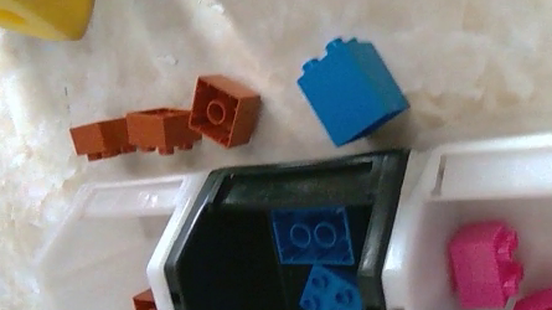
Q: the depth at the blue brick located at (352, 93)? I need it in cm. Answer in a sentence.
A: The z-distance from the camera to the blue brick located at (352, 93) is 22.4 centimetres.
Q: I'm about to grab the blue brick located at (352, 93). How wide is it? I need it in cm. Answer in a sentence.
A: The real width of the blue brick located at (352, 93) is roughly 4.1 centimetres.
